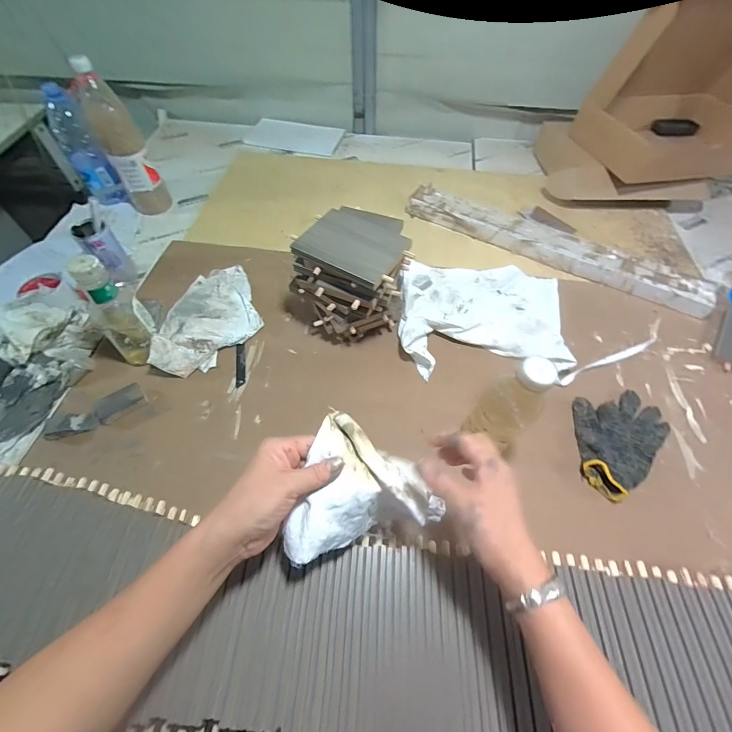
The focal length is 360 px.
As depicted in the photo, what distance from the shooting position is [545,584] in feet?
0.88

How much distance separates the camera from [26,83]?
3.639 ft

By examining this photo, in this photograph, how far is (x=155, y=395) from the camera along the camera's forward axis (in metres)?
0.61

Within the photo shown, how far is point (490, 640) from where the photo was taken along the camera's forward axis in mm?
341

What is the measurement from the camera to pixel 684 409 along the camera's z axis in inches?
24.02

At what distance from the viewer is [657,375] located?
25.64 inches

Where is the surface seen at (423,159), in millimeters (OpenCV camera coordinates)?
(171, -614, 1080)

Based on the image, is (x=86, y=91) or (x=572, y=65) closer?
(x=86, y=91)

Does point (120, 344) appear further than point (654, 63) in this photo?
No

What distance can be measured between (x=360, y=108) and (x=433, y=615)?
50.31 inches

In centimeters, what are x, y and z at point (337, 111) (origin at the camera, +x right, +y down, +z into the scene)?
(-9.7, -86.7, 123.6)

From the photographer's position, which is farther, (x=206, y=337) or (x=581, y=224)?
(x=581, y=224)

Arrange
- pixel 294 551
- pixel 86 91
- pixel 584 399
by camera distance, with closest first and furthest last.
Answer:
pixel 294 551 → pixel 584 399 → pixel 86 91

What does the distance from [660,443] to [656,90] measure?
0.95 m

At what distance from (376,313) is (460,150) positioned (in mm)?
803

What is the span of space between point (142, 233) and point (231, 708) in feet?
3.08

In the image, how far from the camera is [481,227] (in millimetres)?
844

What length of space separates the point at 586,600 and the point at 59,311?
35.54 inches

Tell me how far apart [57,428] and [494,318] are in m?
0.75

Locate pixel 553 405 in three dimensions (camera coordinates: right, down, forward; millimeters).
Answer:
(309, 65, 599)

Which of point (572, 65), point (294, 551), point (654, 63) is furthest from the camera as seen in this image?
point (572, 65)

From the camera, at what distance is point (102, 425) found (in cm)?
57.7

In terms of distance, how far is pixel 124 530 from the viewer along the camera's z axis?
391 millimetres
